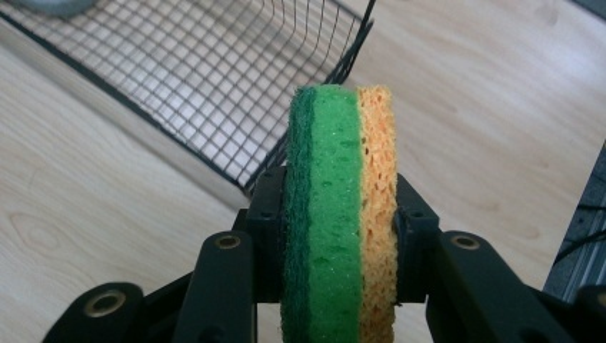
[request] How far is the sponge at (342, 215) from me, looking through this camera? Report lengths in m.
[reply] Around 0.072 m.
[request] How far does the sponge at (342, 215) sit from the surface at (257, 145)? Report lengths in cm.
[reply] Around 20.0 cm.
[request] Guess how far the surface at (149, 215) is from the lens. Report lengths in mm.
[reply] I'd say 247 mm.
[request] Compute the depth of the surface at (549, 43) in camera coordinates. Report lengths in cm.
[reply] It's about 31.1 cm away.
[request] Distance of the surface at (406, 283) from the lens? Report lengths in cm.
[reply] I'd say 7.6 cm.
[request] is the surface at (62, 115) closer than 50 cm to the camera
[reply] Yes
